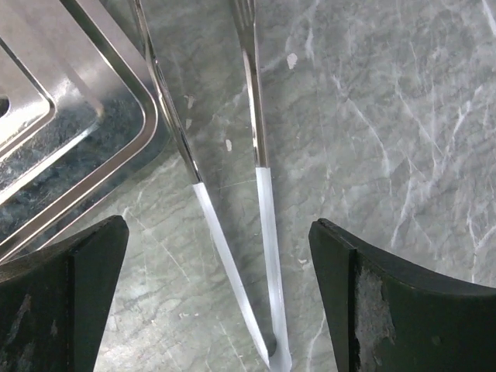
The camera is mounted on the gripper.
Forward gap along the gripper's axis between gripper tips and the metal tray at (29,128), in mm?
Around 90 millimeters to go.
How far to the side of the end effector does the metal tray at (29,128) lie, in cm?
Roughly 12.9 centimeters left.
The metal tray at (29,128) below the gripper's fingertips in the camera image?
No.
